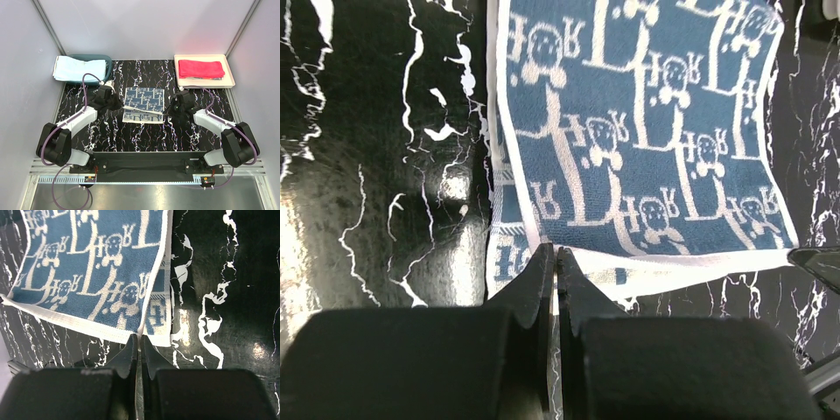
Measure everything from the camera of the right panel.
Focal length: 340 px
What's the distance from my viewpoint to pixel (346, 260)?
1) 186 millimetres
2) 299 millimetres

1)

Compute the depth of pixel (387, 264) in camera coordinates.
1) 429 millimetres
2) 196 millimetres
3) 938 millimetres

2)

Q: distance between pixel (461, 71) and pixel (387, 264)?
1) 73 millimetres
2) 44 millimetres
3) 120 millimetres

3)

